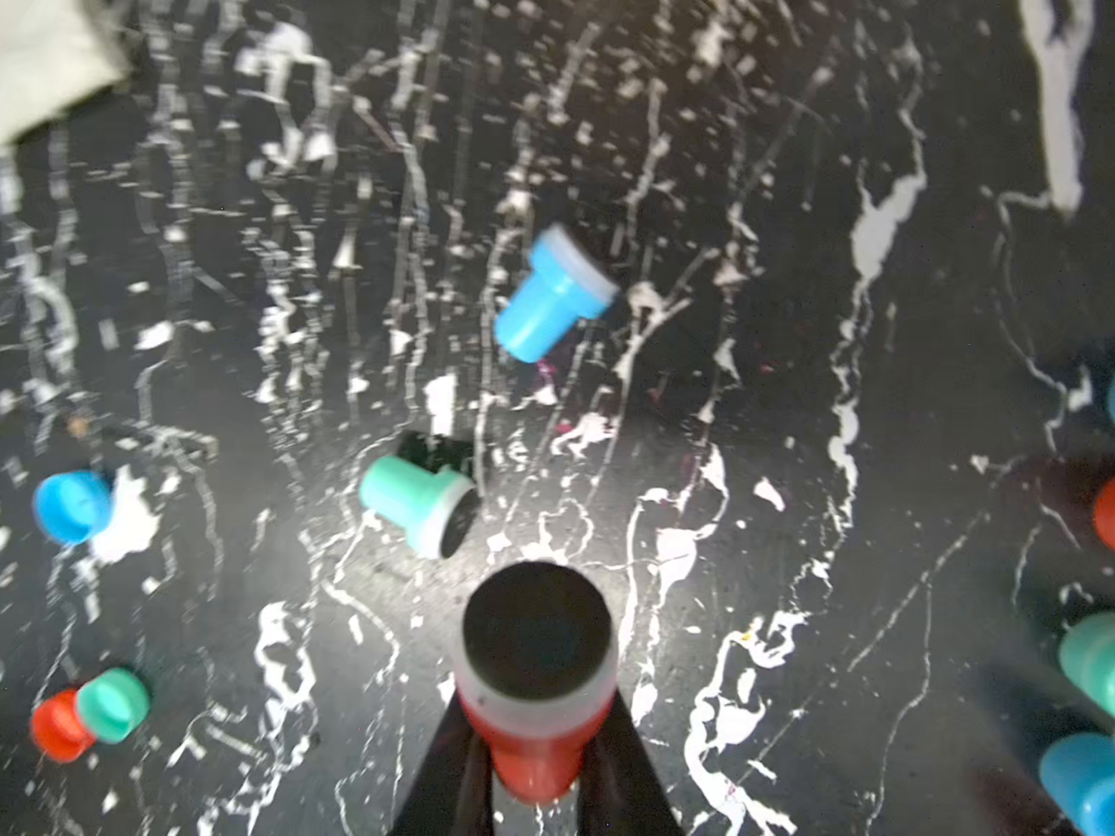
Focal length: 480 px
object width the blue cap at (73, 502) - 3.1 cm
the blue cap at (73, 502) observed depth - 19.4 cm
